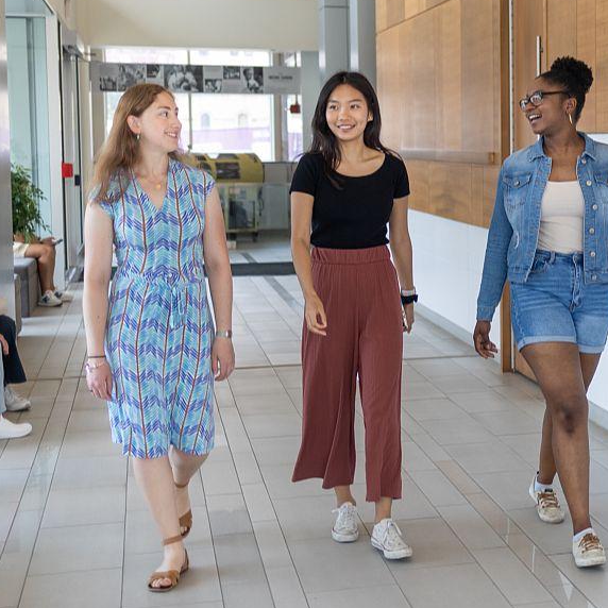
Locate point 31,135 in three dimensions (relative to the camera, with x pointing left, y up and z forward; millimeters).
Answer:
(2788, 1723, 10989)

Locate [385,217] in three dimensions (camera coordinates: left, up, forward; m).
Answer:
(-0.27, 0.29, 3.61)

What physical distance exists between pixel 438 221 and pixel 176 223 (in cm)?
515

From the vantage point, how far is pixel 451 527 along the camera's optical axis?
12.6ft

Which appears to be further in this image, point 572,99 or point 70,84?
point 70,84

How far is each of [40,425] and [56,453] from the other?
22.4 inches

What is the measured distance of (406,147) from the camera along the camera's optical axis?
866 cm

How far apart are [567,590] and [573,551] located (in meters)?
0.24

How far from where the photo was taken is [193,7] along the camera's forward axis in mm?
15207

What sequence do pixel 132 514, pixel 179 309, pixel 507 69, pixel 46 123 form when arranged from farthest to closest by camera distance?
pixel 46 123
pixel 507 69
pixel 132 514
pixel 179 309

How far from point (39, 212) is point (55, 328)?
2198 mm

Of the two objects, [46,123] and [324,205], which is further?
[46,123]

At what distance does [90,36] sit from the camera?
15160 millimetres

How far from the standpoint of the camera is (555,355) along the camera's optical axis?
3.49 metres

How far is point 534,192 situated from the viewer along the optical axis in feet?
11.5

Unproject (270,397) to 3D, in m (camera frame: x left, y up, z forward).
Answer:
(0.19, -0.53, 6.11)

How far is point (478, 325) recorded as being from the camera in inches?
150

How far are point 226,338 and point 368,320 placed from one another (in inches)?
19.7

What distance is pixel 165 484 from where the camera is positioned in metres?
3.30

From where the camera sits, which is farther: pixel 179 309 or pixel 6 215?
pixel 6 215

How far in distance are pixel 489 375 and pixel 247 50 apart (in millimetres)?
10069

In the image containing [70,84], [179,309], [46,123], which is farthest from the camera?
[70,84]

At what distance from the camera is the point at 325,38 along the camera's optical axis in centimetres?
1064
